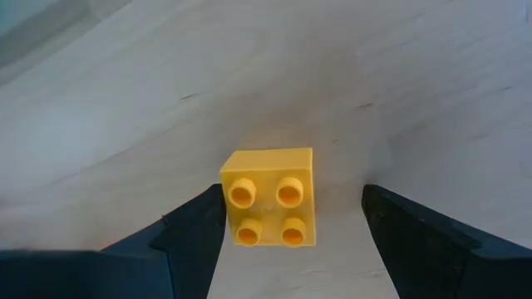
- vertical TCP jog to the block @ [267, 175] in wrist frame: 1.7 cm up
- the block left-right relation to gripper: Left
